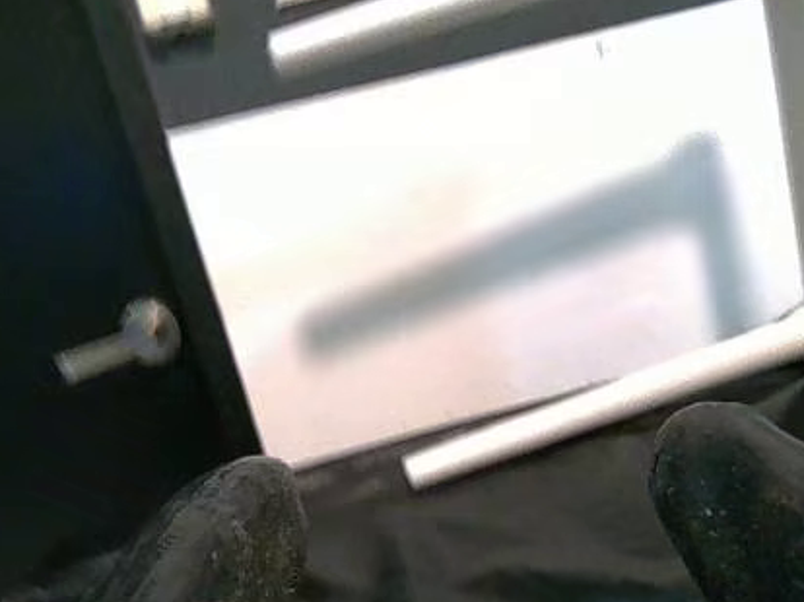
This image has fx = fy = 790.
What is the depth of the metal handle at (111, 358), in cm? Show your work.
True size ≈ 12.8 cm
Opposite edges: (73, 385), (173, 316)
Apparent size = √((173 − 73)² + (385 − 316)²) = 121 px
Distance = focal length × true size ÷ apparent size = 790 × 12.8 ÷ 121 = 83.6 cm
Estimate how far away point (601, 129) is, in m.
0.737
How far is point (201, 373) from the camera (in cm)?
81.5
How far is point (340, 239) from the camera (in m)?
0.732
